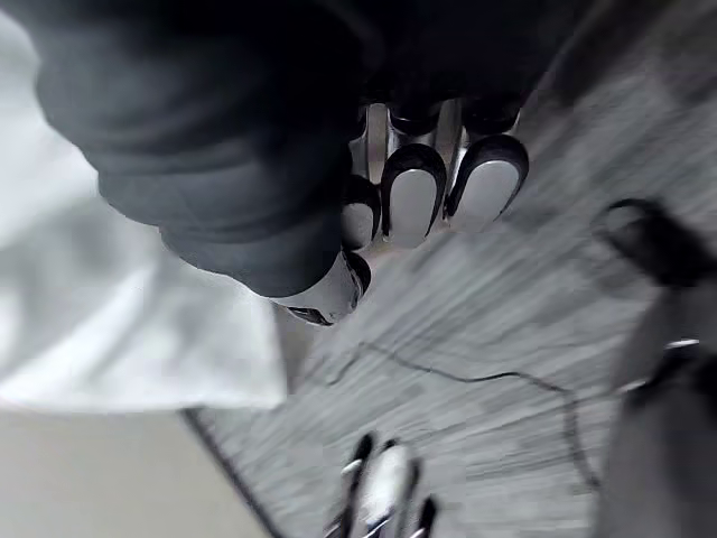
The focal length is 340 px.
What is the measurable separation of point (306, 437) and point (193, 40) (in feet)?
5.231

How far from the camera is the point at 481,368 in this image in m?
0.758

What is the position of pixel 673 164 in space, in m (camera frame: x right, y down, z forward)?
(0.431, -0.157, 0.444)

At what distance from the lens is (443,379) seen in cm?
83.3

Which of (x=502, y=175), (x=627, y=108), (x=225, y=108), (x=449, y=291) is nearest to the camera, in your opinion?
(x=225, y=108)

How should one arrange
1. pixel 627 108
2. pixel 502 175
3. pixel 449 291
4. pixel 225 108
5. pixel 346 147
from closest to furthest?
pixel 225 108, pixel 346 147, pixel 502 175, pixel 627 108, pixel 449 291

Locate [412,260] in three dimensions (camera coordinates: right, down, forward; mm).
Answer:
(144, -49, 772)

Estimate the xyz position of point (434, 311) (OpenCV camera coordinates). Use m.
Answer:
(0.195, 0.067, 0.782)

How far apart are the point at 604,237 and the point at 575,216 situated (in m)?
0.052

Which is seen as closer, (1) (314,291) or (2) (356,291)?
(1) (314,291)

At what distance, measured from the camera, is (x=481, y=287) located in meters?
0.694

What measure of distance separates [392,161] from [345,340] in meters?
0.957

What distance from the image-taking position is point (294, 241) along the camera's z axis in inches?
2.53

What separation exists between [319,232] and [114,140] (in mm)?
35

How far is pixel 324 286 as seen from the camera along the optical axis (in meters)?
0.084

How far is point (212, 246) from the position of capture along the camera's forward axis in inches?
2.56

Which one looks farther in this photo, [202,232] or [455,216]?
[455,216]

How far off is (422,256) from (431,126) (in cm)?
66.9

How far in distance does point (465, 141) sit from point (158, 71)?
0.261 ft

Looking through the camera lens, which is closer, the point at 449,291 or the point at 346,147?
the point at 346,147

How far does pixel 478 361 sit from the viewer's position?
2.481 feet

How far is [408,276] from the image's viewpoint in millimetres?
795

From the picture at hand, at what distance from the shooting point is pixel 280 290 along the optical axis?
0.261 ft
